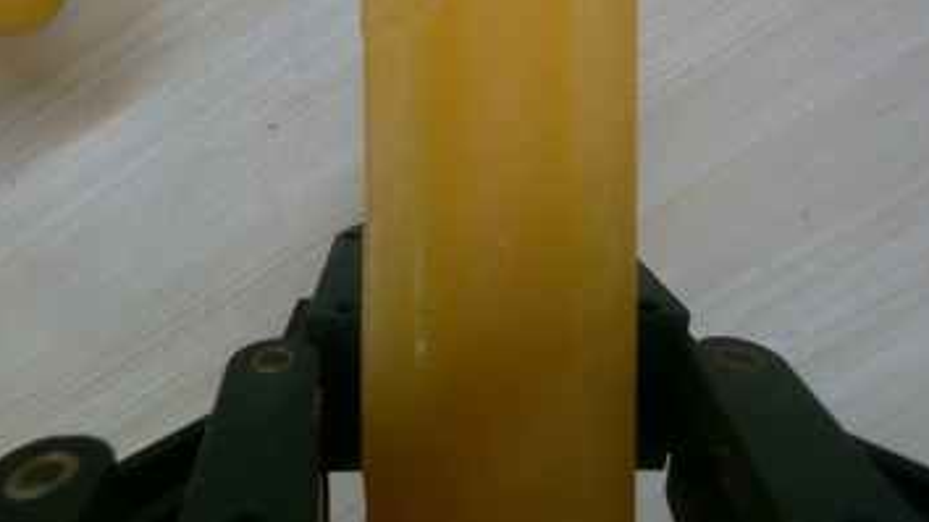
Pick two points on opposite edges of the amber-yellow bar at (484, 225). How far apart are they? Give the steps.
Physical span ≈ 3.2 cm
Edges: (368, 225), (633, 225)
Span in pixels = 633 − 368 = 265 px
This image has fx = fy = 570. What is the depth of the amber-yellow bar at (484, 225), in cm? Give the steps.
Depth = focal length × physical span ÷ span in pixels = 570 × 3.2 ÷ 265 = 6.9 cm
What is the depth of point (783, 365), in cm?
7.0
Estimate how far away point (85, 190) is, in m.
0.161
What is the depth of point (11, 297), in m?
0.161
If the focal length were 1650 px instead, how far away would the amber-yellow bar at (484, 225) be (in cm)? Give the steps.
Depth = focal length × physical span ÷ span in pixels = 1650 × 3.2 ÷ 265 = 19.9 cm
